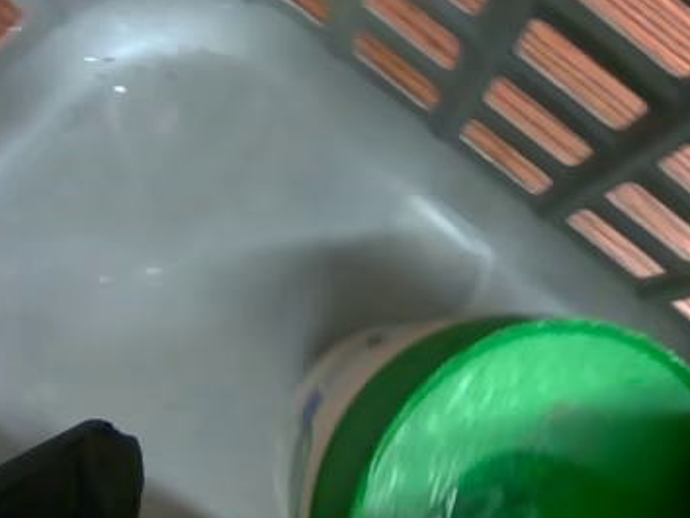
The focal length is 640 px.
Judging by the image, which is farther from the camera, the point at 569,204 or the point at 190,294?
the point at 190,294

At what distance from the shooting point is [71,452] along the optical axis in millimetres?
90

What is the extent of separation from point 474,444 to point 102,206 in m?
0.132

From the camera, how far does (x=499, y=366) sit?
0.084 m

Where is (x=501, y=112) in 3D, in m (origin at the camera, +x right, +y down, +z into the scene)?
(0.035, -0.033, 0.138)

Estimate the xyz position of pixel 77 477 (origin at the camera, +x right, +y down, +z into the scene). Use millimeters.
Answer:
(-35, 29, 90)

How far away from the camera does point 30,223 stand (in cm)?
18.1

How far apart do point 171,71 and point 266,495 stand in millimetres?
118

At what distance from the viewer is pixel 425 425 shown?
0.276ft

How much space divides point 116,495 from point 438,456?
0.052 m

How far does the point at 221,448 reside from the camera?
0.572 ft

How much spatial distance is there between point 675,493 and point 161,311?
0.439ft

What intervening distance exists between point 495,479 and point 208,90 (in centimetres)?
13.7

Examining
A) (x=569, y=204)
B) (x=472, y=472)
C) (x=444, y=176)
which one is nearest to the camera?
(x=472, y=472)

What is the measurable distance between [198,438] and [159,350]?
0.025 meters

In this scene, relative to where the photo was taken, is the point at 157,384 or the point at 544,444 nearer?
the point at 544,444

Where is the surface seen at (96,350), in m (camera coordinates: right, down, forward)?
(-0.064, 0.024, 0.177)

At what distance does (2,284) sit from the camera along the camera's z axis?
7.06 inches

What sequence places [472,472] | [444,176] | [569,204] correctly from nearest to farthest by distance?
[472,472] < [569,204] < [444,176]

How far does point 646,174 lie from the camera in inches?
4.71

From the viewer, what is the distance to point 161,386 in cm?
17.6

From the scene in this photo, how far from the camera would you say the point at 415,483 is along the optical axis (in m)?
0.084

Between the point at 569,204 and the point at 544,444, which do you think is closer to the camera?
the point at 544,444
